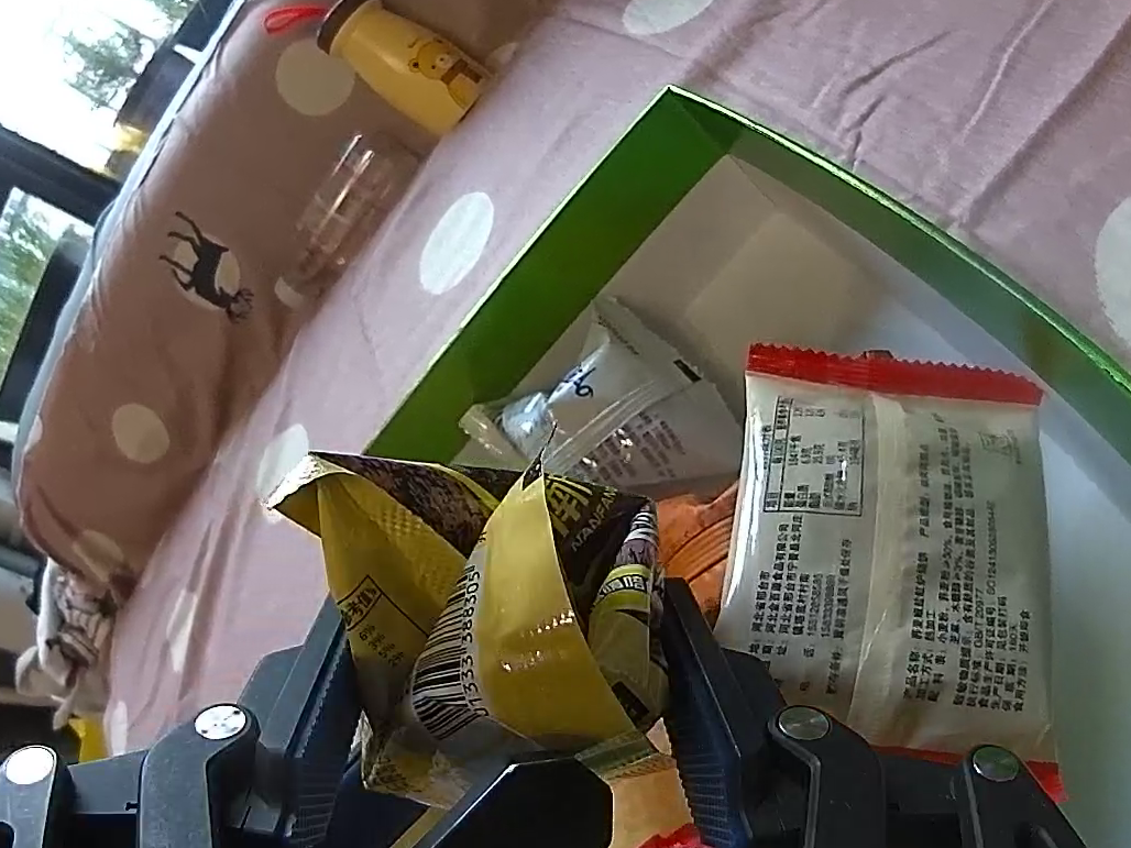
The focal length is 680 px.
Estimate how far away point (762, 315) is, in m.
0.222
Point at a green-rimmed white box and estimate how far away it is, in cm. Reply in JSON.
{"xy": [685, 224], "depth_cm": 22.5}
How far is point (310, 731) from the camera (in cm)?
7.5
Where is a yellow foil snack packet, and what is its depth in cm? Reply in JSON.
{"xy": [496, 602], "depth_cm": 8.3}
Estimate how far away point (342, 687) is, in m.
0.087
